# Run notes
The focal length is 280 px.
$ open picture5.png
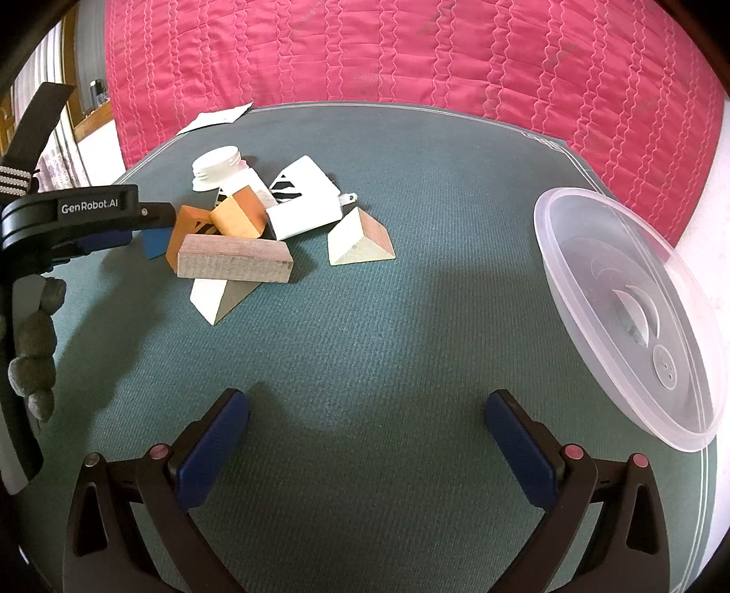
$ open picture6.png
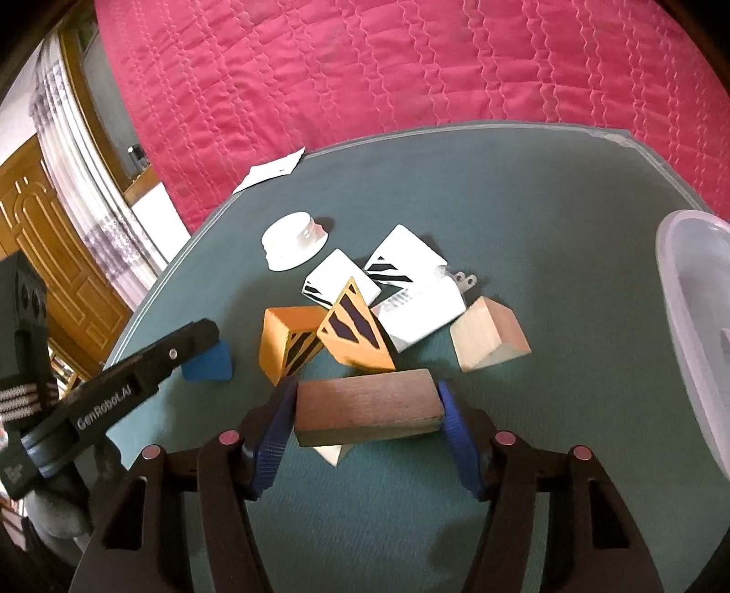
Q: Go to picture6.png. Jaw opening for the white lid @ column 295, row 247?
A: 6 cm
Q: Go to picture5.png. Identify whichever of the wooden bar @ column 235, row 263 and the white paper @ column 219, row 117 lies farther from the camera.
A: the white paper
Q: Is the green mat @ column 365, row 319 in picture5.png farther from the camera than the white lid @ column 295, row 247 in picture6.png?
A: nope
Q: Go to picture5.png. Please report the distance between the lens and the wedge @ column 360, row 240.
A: 15 cm
